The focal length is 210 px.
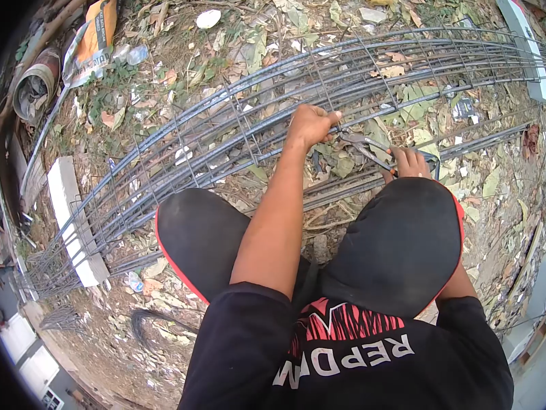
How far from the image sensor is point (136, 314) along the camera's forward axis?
0.807 m

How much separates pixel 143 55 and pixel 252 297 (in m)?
0.805

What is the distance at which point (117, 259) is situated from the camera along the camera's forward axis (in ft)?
2.381

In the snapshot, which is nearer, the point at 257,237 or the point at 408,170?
the point at 257,237

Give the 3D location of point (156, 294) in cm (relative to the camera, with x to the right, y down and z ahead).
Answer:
(-49.8, 36.9, 72.9)

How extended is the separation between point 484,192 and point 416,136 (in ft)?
1.247

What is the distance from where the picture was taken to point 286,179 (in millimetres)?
304

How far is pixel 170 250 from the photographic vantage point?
0.248 meters

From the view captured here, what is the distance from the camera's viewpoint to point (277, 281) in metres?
0.242

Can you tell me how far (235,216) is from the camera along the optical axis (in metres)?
0.301

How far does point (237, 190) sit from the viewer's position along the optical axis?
1.926 ft

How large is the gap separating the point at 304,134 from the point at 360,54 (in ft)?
1.233

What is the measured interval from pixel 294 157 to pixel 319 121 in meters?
0.092

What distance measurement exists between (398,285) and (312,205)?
406mm

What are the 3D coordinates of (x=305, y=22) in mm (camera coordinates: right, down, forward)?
(75, -527, 434)

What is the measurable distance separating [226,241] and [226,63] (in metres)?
0.524

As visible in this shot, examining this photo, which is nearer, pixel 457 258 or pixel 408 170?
pixel 457 258

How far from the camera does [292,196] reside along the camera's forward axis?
0.970 ft

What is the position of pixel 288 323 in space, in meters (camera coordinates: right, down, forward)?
(0.015, 0.138, 0.218)

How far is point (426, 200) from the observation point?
0.479 ft
